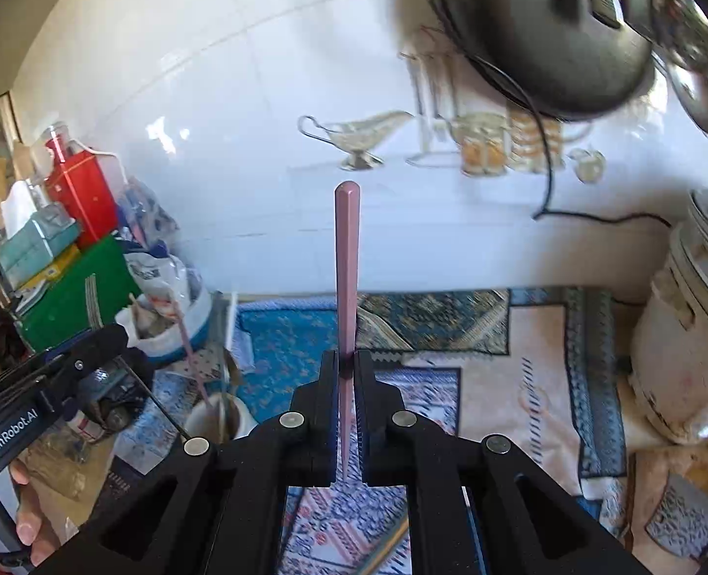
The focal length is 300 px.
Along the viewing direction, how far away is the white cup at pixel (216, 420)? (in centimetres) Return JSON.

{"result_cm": 31.3}

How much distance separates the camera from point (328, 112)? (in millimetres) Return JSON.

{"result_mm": 302}

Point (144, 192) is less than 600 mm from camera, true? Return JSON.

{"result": true}

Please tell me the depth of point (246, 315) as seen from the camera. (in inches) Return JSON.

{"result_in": 21.1}

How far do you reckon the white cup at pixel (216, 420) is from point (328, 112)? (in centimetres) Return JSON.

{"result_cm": 38.5}

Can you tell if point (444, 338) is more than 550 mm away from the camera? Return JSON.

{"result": false}

